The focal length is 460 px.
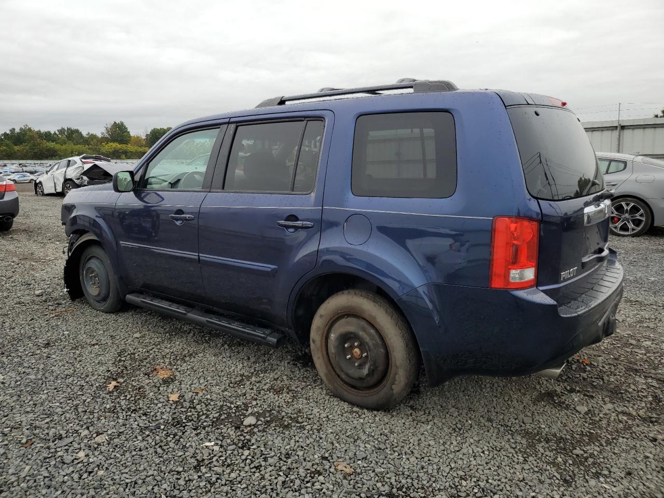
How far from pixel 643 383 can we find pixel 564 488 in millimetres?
1436

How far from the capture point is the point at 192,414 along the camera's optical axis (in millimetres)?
2918

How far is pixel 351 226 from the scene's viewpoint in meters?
2.77

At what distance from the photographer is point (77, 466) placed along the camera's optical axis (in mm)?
2416

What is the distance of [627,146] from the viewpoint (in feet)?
53.9

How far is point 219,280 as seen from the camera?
3.51 m

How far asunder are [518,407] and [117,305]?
3.75 metres

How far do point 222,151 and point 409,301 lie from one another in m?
1.96

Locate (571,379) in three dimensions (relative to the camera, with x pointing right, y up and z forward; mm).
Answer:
(1686, -923, 3266)

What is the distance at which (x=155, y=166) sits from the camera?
4.11 meters

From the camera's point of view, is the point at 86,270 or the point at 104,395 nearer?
the point at 104,395

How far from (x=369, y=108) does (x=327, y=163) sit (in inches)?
16.7

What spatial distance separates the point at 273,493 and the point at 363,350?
37.7 inches

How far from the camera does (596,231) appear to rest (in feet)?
9.37

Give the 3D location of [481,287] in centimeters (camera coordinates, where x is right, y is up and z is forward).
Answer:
(76, -19, 235)

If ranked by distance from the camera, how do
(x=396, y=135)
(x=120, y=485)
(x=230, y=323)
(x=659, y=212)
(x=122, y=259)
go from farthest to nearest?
1. (x=659, y=212)
2. (x=122, y=259)
3. (x=230, y=323)
4. (x=396, y=135)
5. (x=120, y=485)

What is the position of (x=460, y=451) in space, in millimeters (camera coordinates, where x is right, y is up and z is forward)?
(708, -1109, 2545)

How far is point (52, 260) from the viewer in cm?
752

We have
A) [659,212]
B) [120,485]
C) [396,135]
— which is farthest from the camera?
[659,212]

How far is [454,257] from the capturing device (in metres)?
2.40

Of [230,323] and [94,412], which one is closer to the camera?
[94,412]

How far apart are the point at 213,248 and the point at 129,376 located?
3.69ft

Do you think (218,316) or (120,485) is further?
(218,316)
